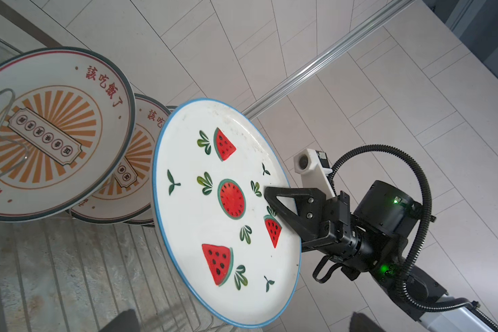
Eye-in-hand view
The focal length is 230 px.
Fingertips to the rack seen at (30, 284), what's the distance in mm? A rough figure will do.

261

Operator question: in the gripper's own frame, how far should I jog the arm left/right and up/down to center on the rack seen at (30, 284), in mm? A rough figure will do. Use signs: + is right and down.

(-217, 94)

